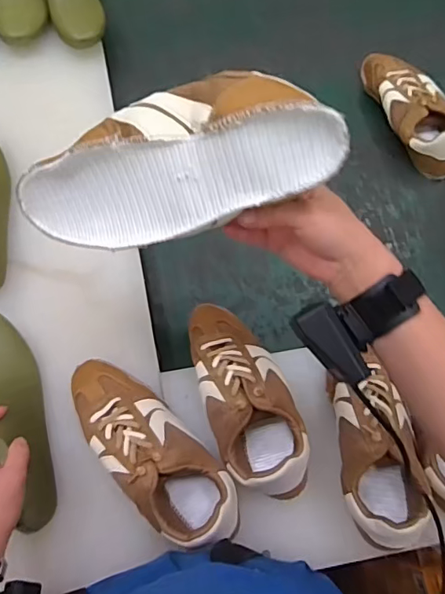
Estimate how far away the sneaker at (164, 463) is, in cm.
55.7
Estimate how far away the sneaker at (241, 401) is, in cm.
57.6
